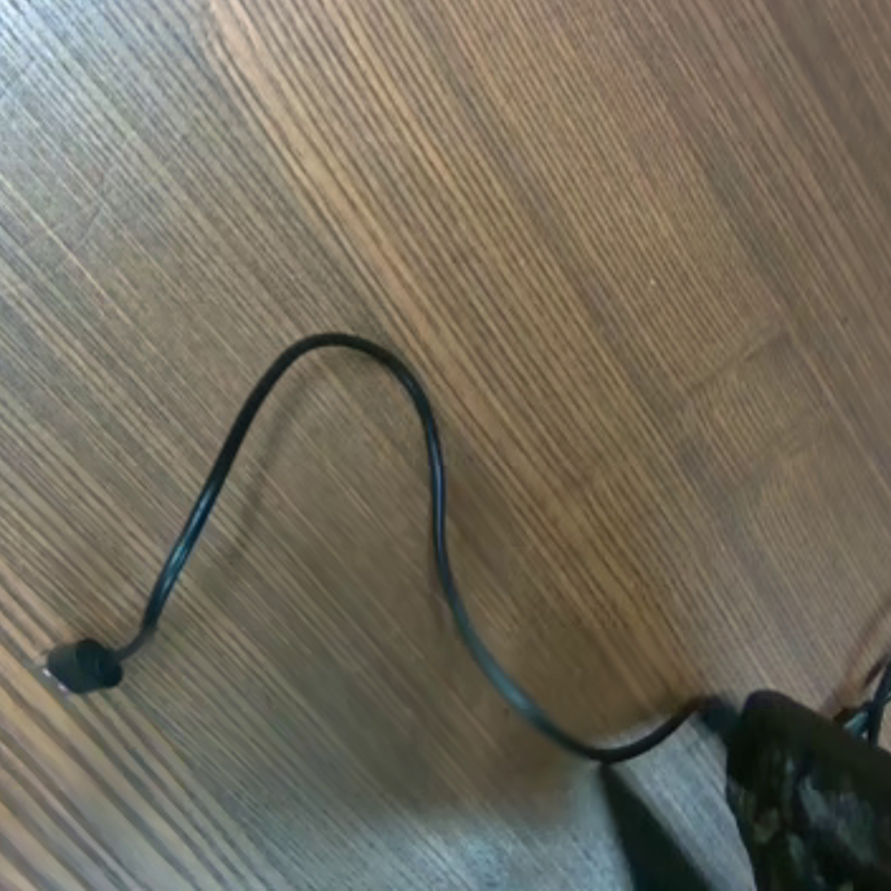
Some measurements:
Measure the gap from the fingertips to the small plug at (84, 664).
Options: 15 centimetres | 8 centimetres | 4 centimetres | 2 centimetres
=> 15 centimetres
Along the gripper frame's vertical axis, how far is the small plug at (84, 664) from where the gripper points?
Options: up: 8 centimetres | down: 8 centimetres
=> down: 8 centimetres
